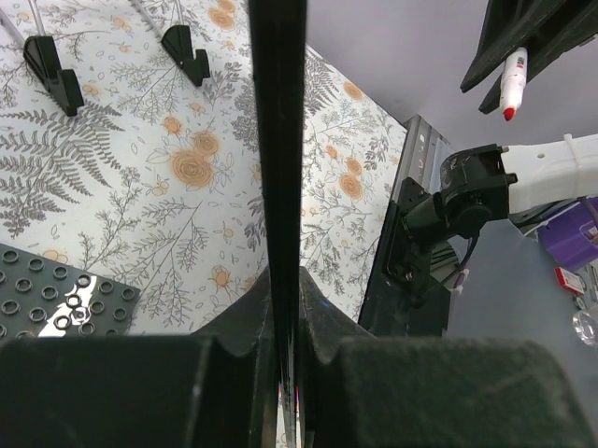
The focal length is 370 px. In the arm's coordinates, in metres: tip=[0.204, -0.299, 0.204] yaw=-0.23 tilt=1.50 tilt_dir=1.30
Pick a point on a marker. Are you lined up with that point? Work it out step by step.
Marker: at (514, 79)
Spot straight below the gripper: (168, 368)
Offset right in the picture ≈ 0.065 m
Offset up in the picture ≈ 0.076 m
Picture right, in the arm's axes = (cos(yaw), sin(yaw)) = (cos(-0.23), sin(-0.23)) = (0.974, -0.228)
Picture up, in the arm's axes = (-sin(yaw), cos(yaw)) = (0.228, 0.974)
Move = offset right × picture right + offset up × picture up = 0.065 × (0.974, -0.228) + 0.076 × (0.228, 0.974) = (0.081, 0.059) m
Goal = tip + move = (0.204, -0.299) + (0.081, 0.059) = (0.285, -0.240) m
Distance to move = √(0.081² + 0.059²) = 0.100 m
Lined up (within 0.02 m)? 0.100 ≥ 0.02, so no
